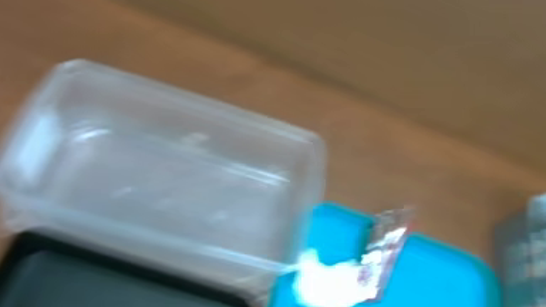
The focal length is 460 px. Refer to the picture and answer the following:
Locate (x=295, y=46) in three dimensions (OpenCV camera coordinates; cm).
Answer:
(3.7, -16.8, 74.8)

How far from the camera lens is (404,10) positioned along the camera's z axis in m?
0.645

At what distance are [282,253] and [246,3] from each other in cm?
37.7

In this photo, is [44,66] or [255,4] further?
[255,4]

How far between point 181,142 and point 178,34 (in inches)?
8.62

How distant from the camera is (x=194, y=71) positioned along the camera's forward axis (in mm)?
724

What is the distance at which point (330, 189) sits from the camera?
0.661m

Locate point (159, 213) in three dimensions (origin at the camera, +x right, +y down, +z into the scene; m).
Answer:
(-0.137, 0.075, 0.574)

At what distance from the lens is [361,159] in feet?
2.321

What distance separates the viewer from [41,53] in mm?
672

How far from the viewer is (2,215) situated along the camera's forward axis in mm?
527

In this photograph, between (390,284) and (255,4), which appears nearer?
(390,284)

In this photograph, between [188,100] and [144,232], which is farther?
[188,100]

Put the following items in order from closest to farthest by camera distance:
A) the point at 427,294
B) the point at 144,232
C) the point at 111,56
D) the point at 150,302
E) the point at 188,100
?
the point at 144,232 → the point at 150,302 → the point at 188,100 → the point at 427,294 → the point at 111,56

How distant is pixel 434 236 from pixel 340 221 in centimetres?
15.1

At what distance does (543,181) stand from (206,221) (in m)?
0.603

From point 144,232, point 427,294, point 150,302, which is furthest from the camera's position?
point 427,294

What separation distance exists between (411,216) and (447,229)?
6.1cm

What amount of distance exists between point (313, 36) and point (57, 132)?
1.262 ft

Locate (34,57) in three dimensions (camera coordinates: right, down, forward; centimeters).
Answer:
(-32.0, -12.8, 66.6)

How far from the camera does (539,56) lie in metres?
0.637

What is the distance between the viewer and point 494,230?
687 millimetres

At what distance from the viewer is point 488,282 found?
2.039ft
